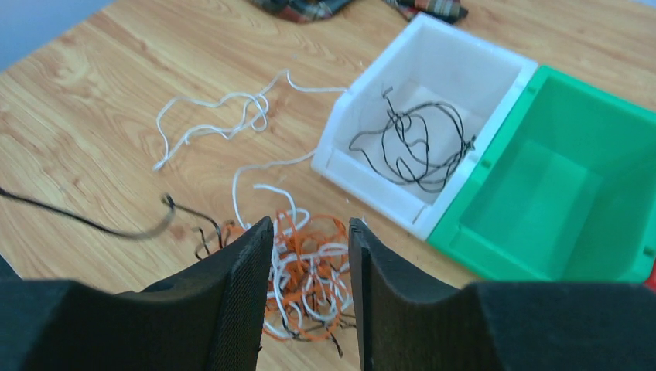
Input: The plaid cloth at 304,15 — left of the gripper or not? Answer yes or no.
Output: Yes.
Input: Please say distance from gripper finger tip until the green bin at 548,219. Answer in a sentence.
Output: The distance from the fingertips to the green bin at 548,219 is 26.3 centimetres.
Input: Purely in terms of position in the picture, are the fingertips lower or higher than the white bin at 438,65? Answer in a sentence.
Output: In the picture, the fingertips appear lower than the white bin at 438,65.
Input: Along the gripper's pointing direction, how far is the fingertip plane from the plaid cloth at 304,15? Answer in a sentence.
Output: Ignoring sideways offset, the plaid cloth at 304,15 is ahead of the fingertips along the tool axis by 36.6 centimetres.
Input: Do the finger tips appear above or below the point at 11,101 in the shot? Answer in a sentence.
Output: The finger tips appear below the point at 11,101 in the shot.
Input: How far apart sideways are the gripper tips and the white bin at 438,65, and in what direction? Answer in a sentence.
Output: Measured left/right from the fingertips, the white bin at 438,65 sits 12.2 centimetres to the right.
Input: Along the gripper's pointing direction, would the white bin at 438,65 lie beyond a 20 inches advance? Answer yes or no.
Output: No.
